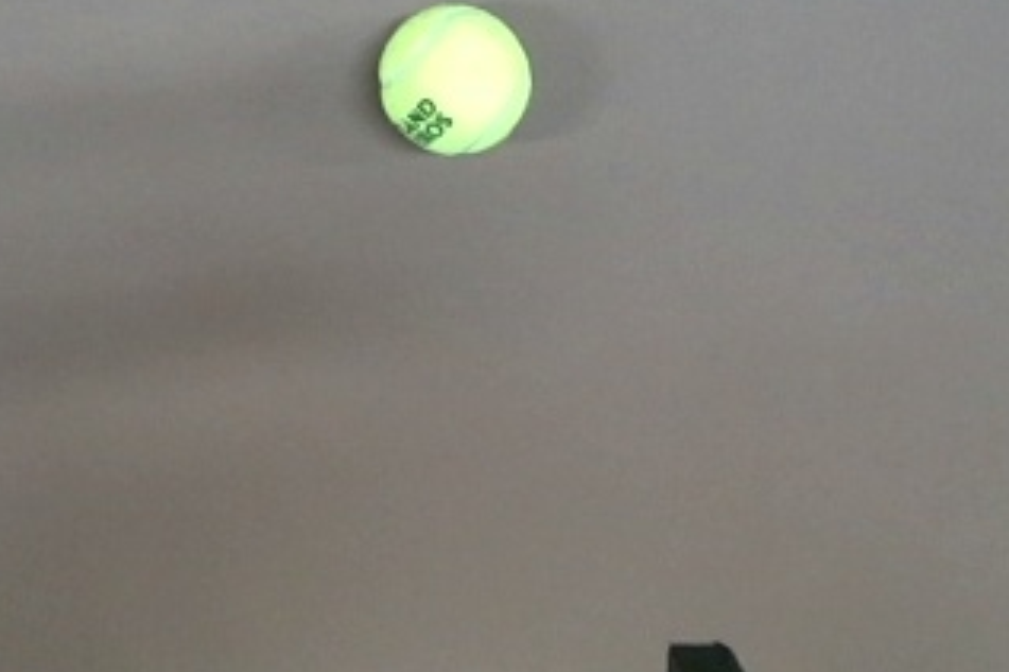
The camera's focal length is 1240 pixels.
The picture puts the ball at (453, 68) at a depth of 534 mm.
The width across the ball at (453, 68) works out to 66 mm.
